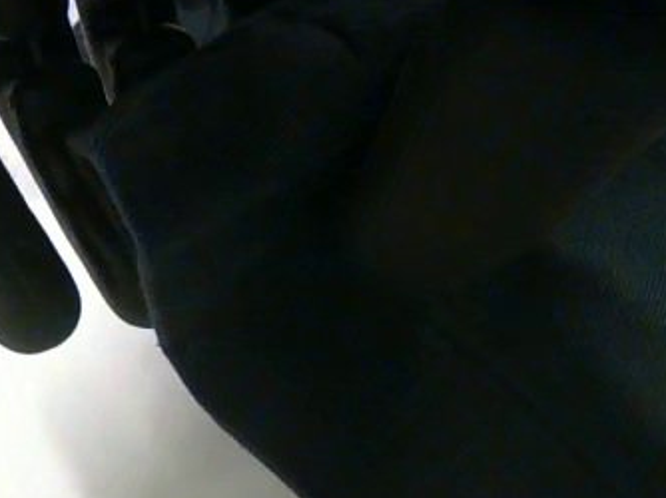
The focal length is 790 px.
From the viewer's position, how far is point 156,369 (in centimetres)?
23.4

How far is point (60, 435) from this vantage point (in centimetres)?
22.7

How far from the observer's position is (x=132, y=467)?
0.678 feet

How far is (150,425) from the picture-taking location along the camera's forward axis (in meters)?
0.216

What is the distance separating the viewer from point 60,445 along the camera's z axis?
22.4cm

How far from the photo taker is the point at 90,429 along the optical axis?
0.736ft

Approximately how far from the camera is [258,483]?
0.188m

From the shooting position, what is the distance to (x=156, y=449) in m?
0.208
